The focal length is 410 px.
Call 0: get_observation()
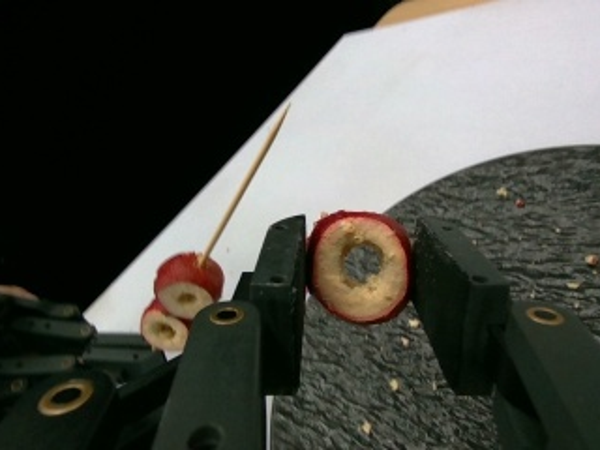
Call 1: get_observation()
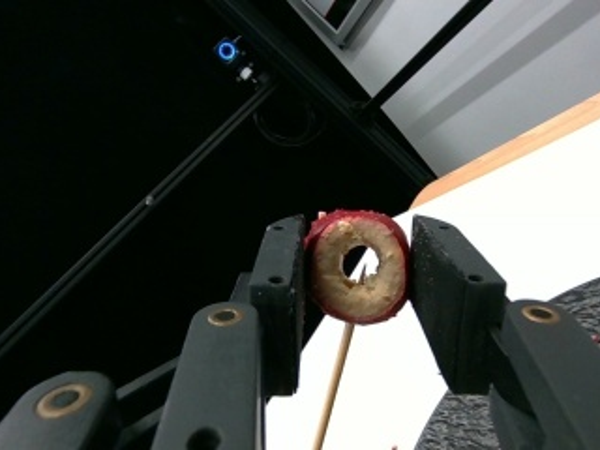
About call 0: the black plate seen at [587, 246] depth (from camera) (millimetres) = 155
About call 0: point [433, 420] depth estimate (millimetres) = 154
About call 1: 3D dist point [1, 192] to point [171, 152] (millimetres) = 467
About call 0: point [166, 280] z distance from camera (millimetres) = 184
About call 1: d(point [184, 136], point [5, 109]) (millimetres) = 488
